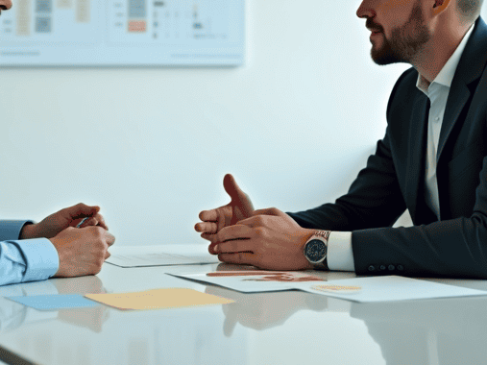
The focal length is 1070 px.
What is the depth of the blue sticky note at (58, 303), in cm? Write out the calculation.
Edge pixels: (7, 297), (97, 304)
True size ~ 13.6 cm
Size in pixels = sqrt((97 - 7)**2 + (304 - 297)**2) = 90 px
Distance = focal length * true size / size in pixels = 1070 * 13.6 / 90 = 161.7 cm
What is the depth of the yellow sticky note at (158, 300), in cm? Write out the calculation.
Edge pixels: (85, 294), (231, 301)
True size ~ 22.7 cm
Size in pixels = sqrt((231 - 85)**2 + (301 - 294)**2) = 146 px
Distance = focal length * true size / size in pixels = 1070 * 22.7 / 146 = 166.4 cm
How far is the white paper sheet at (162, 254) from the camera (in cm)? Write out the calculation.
Edge pixels: (106, 259), (216, 257)
True size ~ 23.4 cm
Size in pixels = sqrt((216 - 106)**2 + (259 - 257)**2) = 110 px
Distance = focal length * true size / size in pixels = 1070 * 23.4 / 110 = 227.6 cm
